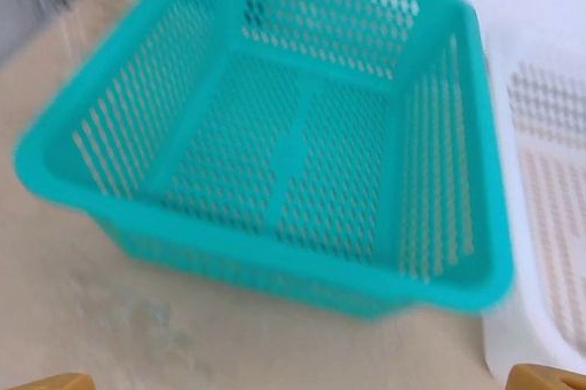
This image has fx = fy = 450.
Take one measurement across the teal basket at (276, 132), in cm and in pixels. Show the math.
Physical size ≈ 26.2 cm
Edge pixels: (81, 69), (500, 177)
Apparent size = sqrt((500 - 81)^2 + (177 - 69)^2) = 433 px
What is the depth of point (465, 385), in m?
0.304
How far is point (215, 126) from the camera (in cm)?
40.0
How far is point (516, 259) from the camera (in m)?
0.240
